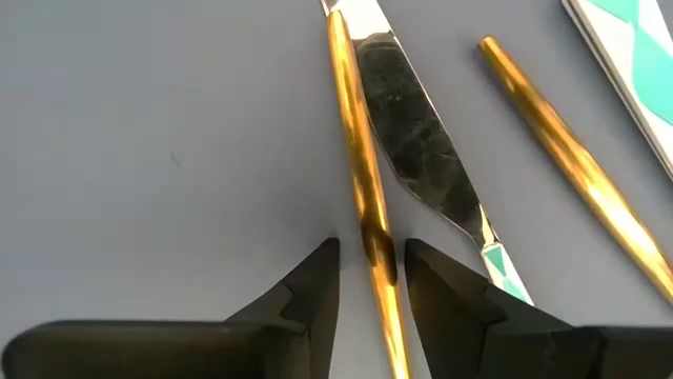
How far is point x=73, y=305 away from the silver knife located at x=414, y=137? Round it.
Answer: 12 cm.
Tell me the distance from the viewpoint to the orange-brown handle located at x=358, y=158. Round it.
Answer: 10 cm.
From where this photo was taken, how far away is point x=635, y=222? Round it.
Answer: 10 cm.
What's the z-distance of the silver knife located at x=414, y=137 from the camera? Round it.
Answer: 10 cm.
